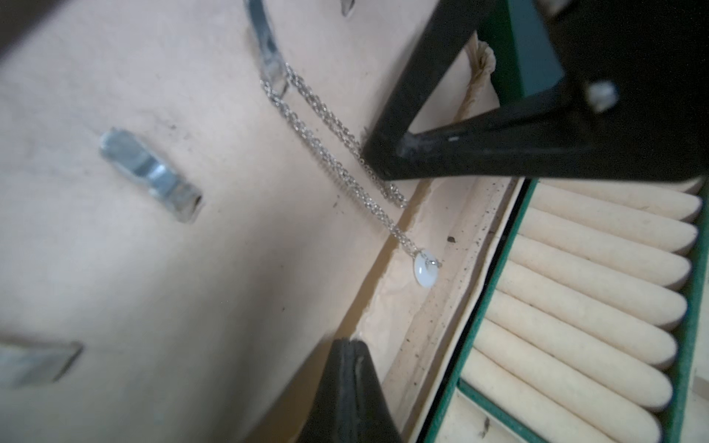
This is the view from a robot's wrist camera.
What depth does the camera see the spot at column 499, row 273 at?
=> The depth is 12.7 cm.
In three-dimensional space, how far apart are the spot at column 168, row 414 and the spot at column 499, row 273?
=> They're about 14.0 cm apart.
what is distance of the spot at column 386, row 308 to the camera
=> The camera is 11.1 cm from the spot at column 386, row 308.
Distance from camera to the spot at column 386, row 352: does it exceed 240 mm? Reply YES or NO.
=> NO
